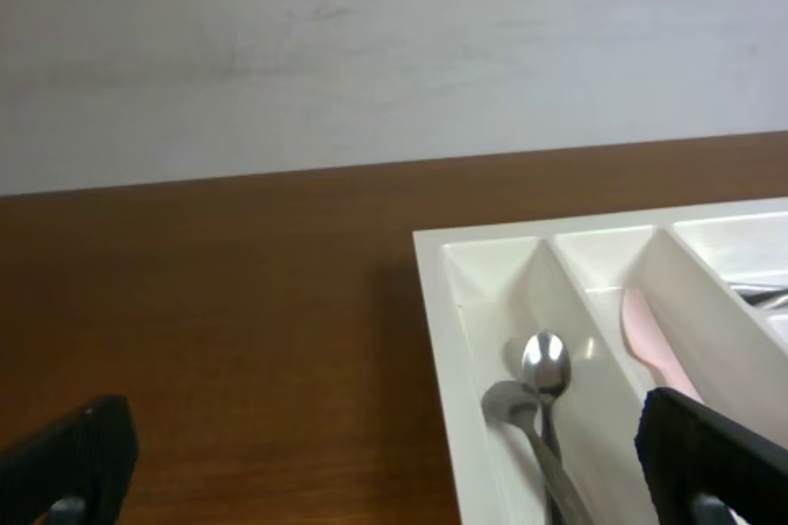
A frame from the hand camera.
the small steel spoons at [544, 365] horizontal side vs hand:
right
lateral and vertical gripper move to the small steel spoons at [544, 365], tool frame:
right by 88 millimeters and down by 132 millimeters
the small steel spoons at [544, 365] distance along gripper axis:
171 millimeters
